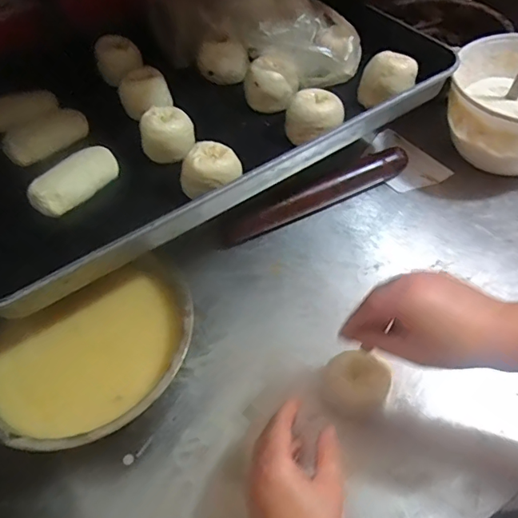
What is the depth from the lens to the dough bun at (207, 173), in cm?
49.5
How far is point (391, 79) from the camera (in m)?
0.548
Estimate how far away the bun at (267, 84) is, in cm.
57.8
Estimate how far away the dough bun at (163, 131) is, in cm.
53.2
